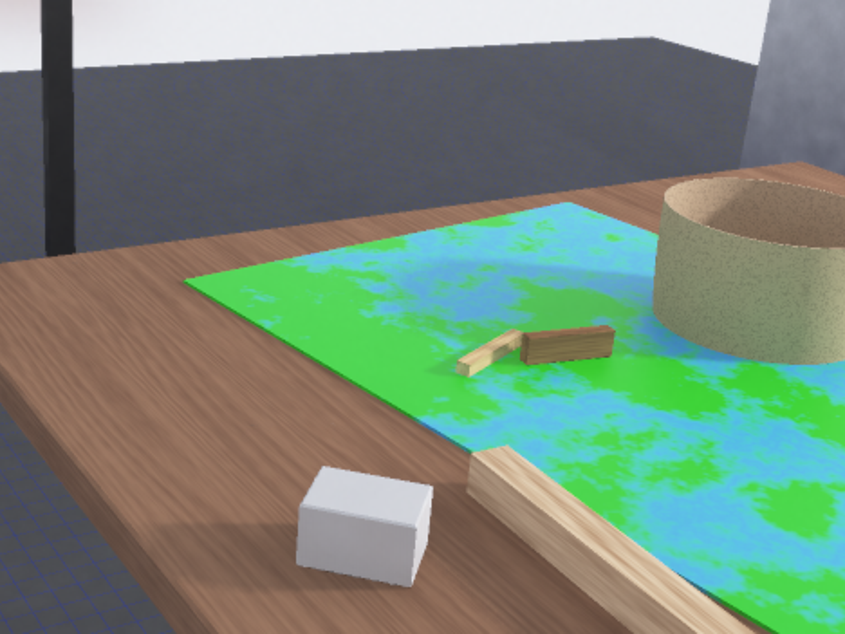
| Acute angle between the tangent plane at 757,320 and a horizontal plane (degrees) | 86 |
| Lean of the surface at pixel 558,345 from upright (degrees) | 1 |
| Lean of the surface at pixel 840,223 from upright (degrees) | 1 |
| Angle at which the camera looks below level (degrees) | 22 |
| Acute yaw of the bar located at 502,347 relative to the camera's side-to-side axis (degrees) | 57 |
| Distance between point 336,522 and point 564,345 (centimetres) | 30.2 |
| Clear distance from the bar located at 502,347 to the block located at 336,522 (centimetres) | 20.2 |
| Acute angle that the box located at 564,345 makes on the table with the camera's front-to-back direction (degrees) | 64 |
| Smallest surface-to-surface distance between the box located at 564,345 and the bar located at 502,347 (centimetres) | 1.1 |
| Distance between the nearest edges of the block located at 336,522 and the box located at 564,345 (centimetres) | 23.5 |
